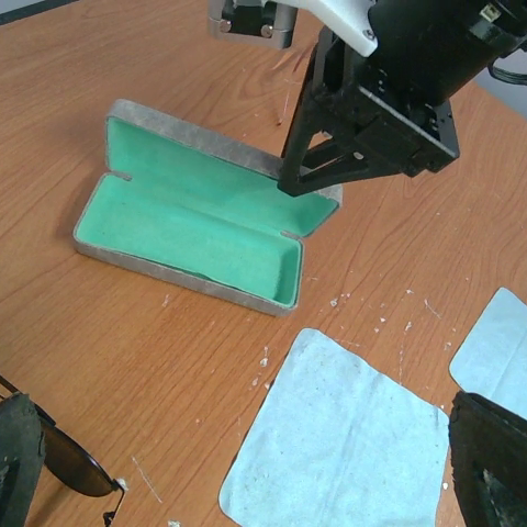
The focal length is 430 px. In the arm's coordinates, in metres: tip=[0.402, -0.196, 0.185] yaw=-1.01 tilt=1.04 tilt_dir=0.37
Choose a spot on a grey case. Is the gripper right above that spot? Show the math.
Grey case: at (188, 220)
Spot straight below the gripper: (147, 494)
Error right in the picture ≈ 0.008 m
Error up in the picture ≈ 0.184 m
Picture right, in the arm's axes = (cos(yaw), sin(yaw)) = (cos(-1.01), sin(-1.01)) = (0.532, -0.847)
Picture up, in the arm's axes = (-sin(yaw), cos(yaw)) = (0.847, 0.532)
Move = error right × picture right + error up × picture up = 0.008 × (0.532, -0.847) + 0.184 × (0.847, 0.532) = (0.160, 0.091) m
Target = tip + move = (0.402, -0.196) + (0.160, 0.091) = (0.562, -0.105) m
Length of the move = √(0.160² + 0.091²) = 0.184 m
Lined up (within 0.02 m)? 0.184 ≥ 0.02, so no
